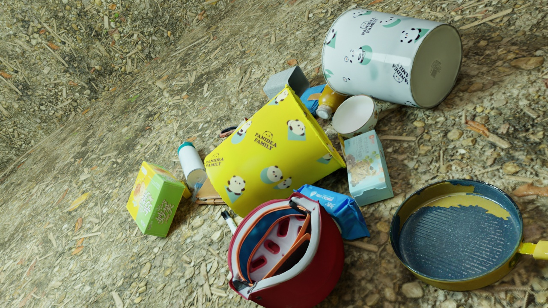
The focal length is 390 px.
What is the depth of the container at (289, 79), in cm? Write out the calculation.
Edge pixels: (265, 93), (306, 77)
True span across the line of sight ~ 14.1 cm
Apparent span = sqrt((306 - 265)**2 + (93 - 77)**2) = 44 px
Depth = focal length * true span / apparent span = 390 * 14.1 / 44 = 125.0 cm
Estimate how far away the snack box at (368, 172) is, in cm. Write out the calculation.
Edge pixels: (357, 135), (373, 203)
True span across the line of sight ~ 14.8 cm
Apparent span = sqrt((373 - 357)**2 + (203 - 135)**2) = 70 px
Depth = focal length * true span / apparent span = 390 * 14.8 / 70 = 82.5 cm
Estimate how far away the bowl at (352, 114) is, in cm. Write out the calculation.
Edge pixels: (332, 118), (378, 118)
True span across the line of sight ~ 11.1 cm
Apparent span = 378 - 332 = 46 px
Depth = focal length * true span / apparent span = 390 * 11.1 / 46 = 94.1 cm
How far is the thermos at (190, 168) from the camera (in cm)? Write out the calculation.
Edge pixels: (184, 141), (198, 182)
True span across the line of sight ~ 13.7 cm
Apparent span = sqrt((198 - 184)**2 + (182 - 141)**2) = 43 px
Depth = focal length * true span / apparent span = 390 * 13.7 / 43 = 124.3 cm
